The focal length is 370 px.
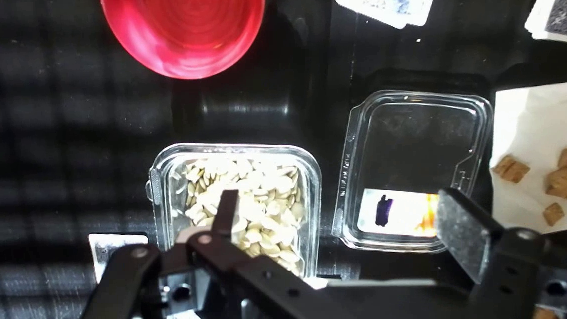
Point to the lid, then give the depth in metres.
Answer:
(416, 140), 0.365 metres

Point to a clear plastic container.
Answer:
(313, 185)

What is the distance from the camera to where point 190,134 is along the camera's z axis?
0.362 metres

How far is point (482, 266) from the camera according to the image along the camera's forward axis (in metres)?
0.124

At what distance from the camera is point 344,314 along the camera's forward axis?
75 millimetres

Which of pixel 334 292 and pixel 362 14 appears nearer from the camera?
pixel 334 292

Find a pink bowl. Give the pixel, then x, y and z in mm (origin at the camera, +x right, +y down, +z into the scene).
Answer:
[189,25], at (-83, -118, 320)

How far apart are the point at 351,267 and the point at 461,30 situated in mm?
269

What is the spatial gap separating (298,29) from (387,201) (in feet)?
0.648

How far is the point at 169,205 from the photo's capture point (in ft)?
1.121

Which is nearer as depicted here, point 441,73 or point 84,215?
point 441,73

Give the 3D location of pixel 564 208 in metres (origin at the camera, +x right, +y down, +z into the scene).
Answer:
(0.293, 0.051, 0.393)

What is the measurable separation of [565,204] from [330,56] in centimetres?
29.2

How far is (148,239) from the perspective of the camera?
412mm

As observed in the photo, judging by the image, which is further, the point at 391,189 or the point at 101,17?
the point at 391,189

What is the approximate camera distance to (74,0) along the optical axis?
1.032ft

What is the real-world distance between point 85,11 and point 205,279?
307 millimetres

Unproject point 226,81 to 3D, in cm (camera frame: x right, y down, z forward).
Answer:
(-5.3, -7.3, 34.2)

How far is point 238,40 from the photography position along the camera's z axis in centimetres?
30.9

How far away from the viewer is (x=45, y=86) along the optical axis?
34.3cm
